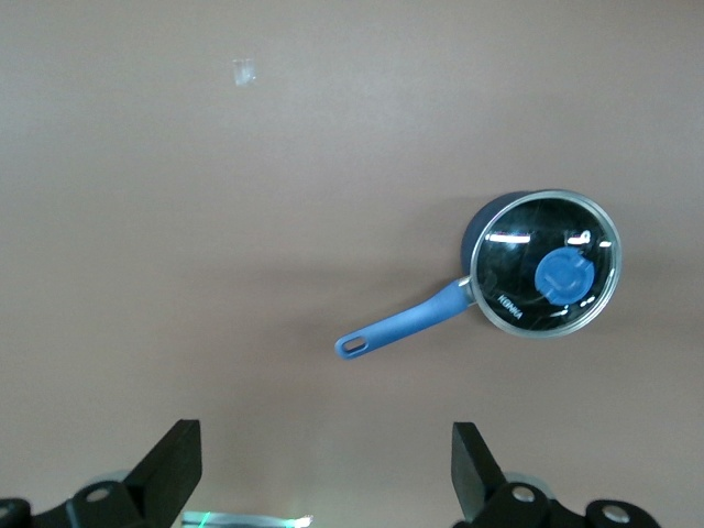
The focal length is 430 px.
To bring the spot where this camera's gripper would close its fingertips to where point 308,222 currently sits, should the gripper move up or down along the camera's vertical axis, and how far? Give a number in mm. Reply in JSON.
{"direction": "up", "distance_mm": 122}

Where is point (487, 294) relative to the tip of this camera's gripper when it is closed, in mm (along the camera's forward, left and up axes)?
(324, -162, 33)

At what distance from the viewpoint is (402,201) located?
1.800 ft

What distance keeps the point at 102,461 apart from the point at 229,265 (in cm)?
37.2

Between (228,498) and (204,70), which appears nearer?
(204,70)

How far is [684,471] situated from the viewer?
24.99 inches

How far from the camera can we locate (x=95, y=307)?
583 millimetres

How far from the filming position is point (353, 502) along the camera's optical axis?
651mm

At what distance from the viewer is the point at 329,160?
0.537m

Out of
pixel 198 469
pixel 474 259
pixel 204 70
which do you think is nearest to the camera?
pixel 198 469

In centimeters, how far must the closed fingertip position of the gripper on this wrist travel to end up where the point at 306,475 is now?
54.2

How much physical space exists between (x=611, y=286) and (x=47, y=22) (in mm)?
733

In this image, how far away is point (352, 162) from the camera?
0.538 meters

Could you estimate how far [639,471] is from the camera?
63.5 centimetres

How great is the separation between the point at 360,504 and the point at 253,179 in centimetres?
50.7

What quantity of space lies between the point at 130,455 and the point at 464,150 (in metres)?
0.650

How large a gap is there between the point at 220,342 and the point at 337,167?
289mm

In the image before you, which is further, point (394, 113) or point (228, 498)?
point (228, 498)

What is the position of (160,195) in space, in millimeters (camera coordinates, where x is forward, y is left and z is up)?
(548, 252, 95)

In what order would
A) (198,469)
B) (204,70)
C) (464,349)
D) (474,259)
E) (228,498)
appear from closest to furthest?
(198,469) → (474,259) → (204,70) → (464,349) → (228,498)

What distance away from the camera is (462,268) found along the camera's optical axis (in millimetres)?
566

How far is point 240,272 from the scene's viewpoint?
1.871ft

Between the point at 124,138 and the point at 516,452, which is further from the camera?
the point at 516,452

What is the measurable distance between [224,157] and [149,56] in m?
0.146

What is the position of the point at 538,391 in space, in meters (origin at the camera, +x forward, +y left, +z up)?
(0.608, -0.262, -0.175)

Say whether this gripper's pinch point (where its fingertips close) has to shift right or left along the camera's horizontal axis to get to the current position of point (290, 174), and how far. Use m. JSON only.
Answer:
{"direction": "left", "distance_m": 0.072}

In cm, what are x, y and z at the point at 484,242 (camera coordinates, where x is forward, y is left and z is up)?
(47.8, -14.5, 2.9)
